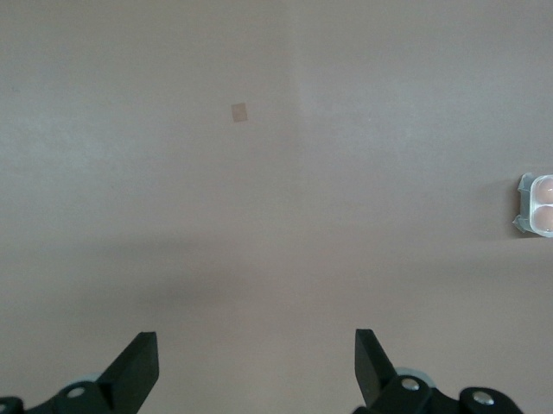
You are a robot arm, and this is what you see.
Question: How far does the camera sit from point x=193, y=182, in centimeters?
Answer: around 57.4 centimeters

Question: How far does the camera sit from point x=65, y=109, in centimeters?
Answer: around 56.1 centimeters

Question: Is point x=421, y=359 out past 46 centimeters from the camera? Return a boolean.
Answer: true

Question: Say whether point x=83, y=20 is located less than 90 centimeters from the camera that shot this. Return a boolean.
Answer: true

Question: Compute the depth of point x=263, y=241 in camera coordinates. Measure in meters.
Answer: around 0.585 meters

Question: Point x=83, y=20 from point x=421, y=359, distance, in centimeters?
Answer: around 82.7 centimeters

